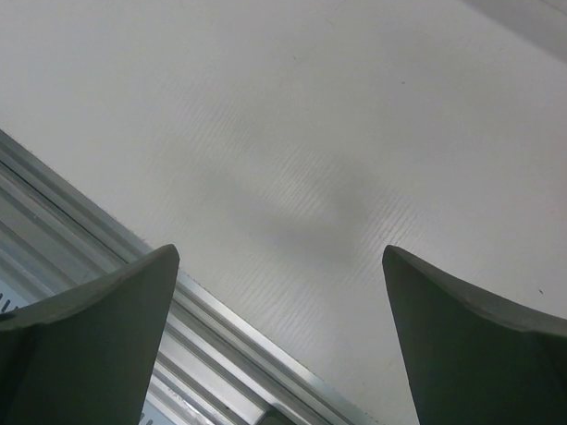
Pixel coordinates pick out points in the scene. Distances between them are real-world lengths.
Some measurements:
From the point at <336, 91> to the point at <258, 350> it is 25.0 centimetres.
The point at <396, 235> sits 31.9 centimetres from the camera.
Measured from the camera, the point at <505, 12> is 30.1 centimetres away.
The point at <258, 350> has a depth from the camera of 34.2 centimetres.
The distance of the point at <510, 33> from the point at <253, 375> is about 37.8 centimetres.
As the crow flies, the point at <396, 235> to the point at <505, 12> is 20.7 centimetres.
